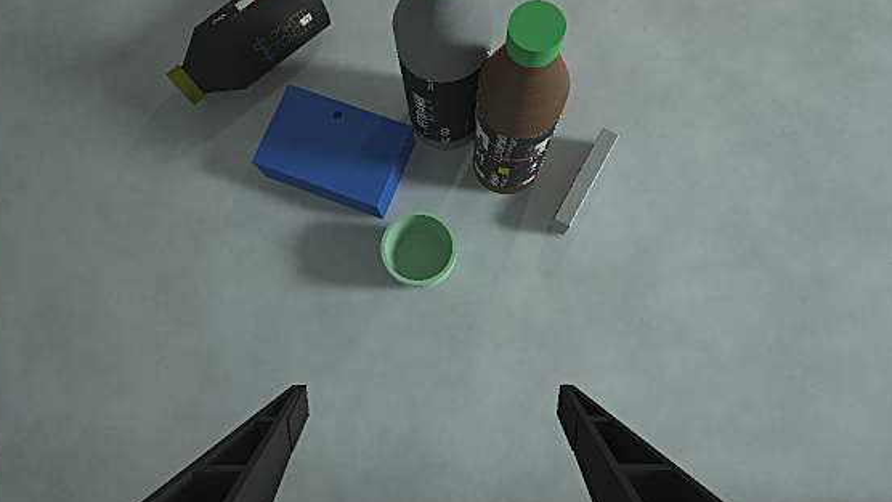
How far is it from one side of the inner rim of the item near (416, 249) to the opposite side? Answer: about 5.1 cm
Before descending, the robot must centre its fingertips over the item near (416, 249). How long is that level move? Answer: about 10.3 cm
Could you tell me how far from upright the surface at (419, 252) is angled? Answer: about 90 deg
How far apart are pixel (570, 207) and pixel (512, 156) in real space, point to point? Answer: about 7.2 cm
